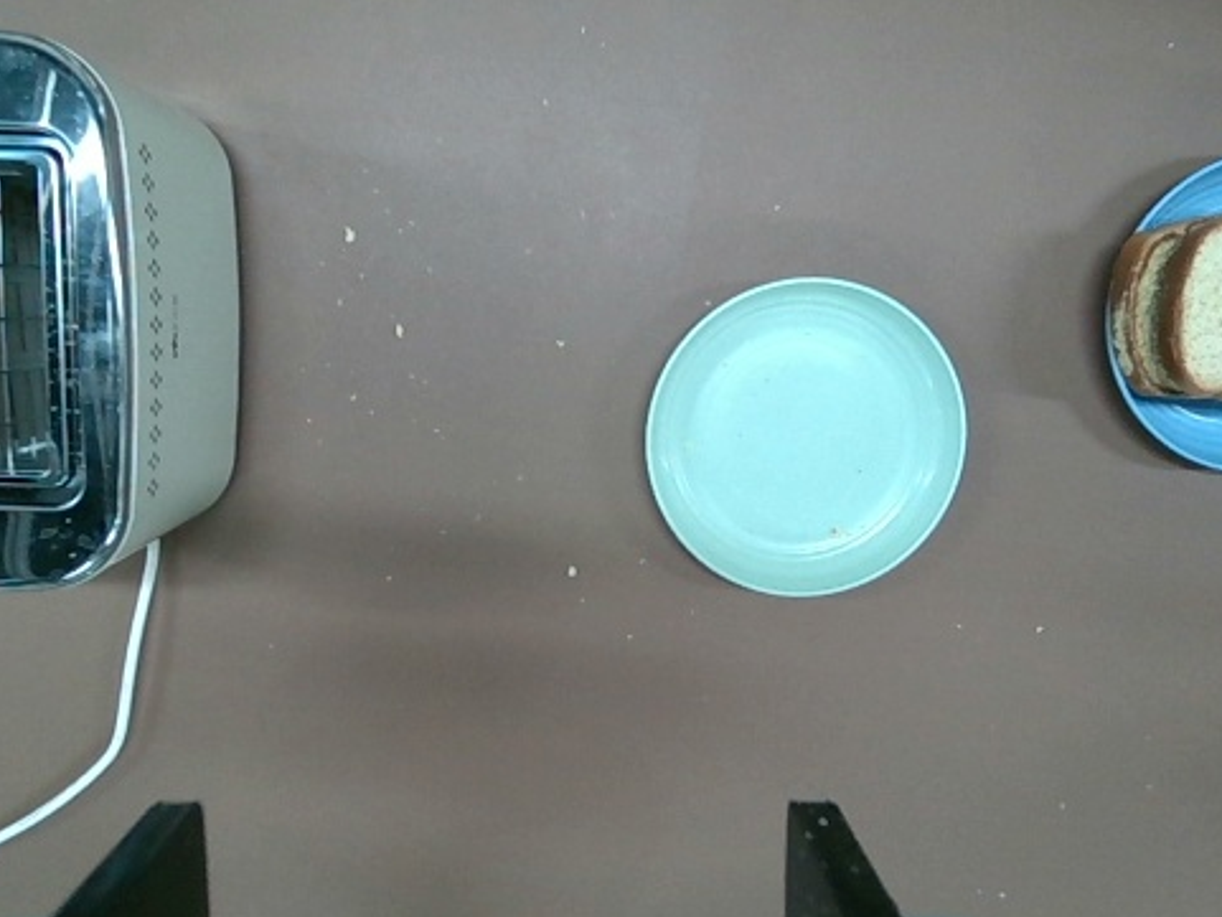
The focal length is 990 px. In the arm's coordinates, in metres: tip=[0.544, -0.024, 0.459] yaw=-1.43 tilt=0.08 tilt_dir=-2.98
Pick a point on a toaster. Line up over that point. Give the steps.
Toaster: at (3, 229)
Spot straight below the gripper: (544, 425)
Error right in the image: about -0.240 m
Error up in the image: about 0.119 m
Image right, in the arm's axes = (cos(yaw), sin(yaw)) = (cos(-1.43), sin(-1.43)) = (0.140, -0.990)
Image up, in the arm's axes = (-sin(yaw), cos(yaw)) = (0.990, 0.140)
Move = error right * image right + error up * image up = -0.240 * (0.140, -0.990) + 0.119 * (0.990, 0.140) = (0.084, 0.254) m
New position = tip + move = (0.544, -0.024) + (0.084, 0.254) = (0.628, 0.230) m
Length of the move = sqrt(0.084^2 + 0.254^2) = 0.268 m
Lined up already (within 0.02 m)? 0.268 >= 0.02, so no
